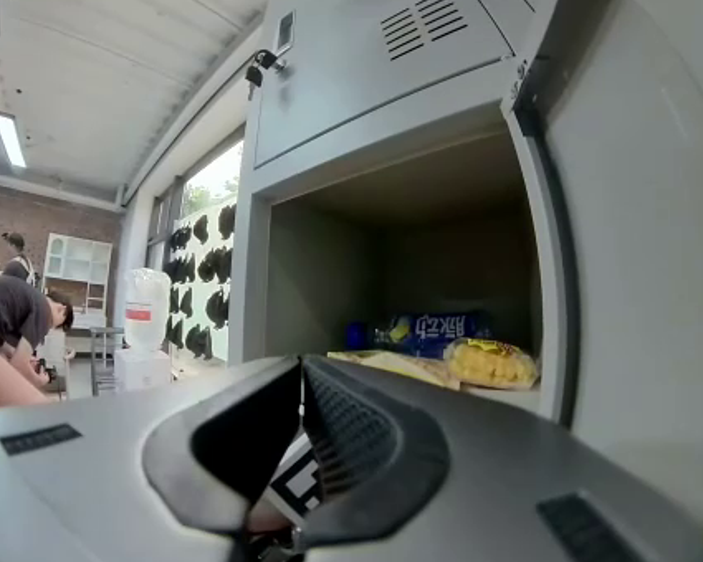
<question>Hey, which is nearer the camera, the point at column 121, row 118 or the point at column 404, row 60?</question>
<answer>The point at column 404, row 60</answer>
<question>Out of the point at column 510, row 260 and the point at column 334, row 23, which is closer in?</question>
<answer>The point at column 334, row 23</answer>
<question>So how far away from us is the point at column 358, row 342 in this picture?</question>
<answer>About 38.0 cm</answer>
<question>is the point at column 225, row 33 more distant from the lens than the point at column 338, row 300
Yes or no?</question>
<answer>Yes</answer>
<question>need distance the point at column 338, row 300 to the point at column 404, row 60</question>
<answer>About 32.7 cm</answer>
<question>What distance separates the point at column 225, row 33 from the point at column 334, row 23?</question>
<answer>About 174.8 cm</answer>
<question>need distance the point at column 121, row 118 to the point at column 510, row 260</question>
<answer>About 314.4 cm</answer>
